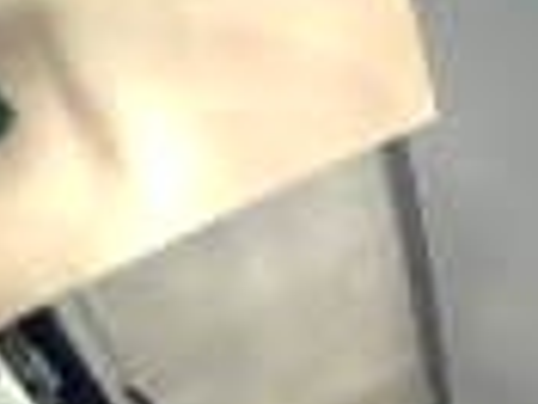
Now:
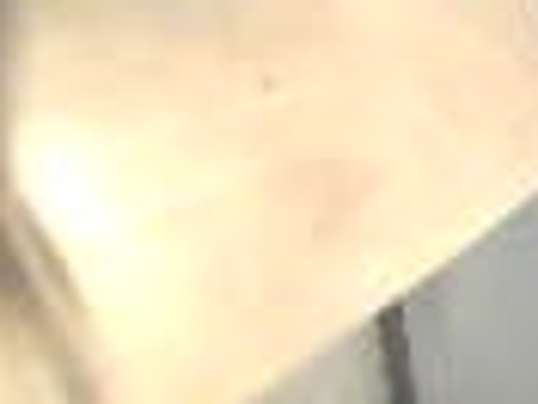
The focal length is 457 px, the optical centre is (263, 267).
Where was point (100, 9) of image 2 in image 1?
[115, 49]
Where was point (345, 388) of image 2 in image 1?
[378, 346]
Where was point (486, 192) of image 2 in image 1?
[353, 131]
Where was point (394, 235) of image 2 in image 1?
[278, 152]
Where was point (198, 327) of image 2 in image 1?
[162, 190]
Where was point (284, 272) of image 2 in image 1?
[207, 167]
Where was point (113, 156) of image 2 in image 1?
[122, 110]
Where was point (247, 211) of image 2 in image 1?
[185, 135]
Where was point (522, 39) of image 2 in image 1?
[384, 31]
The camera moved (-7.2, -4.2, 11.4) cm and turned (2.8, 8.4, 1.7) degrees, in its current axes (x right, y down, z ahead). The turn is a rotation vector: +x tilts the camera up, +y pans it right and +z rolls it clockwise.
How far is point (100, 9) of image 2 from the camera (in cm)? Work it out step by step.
In image 1: (115, 49)
Lens distortion: too large to triangulate
Depth by eye ≈ 8.2 cm
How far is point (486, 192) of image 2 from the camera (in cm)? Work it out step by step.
In image 1: (353, 131)
Lens distortion: too large to triangulate
Depth by eye ≈ 16.2 cm
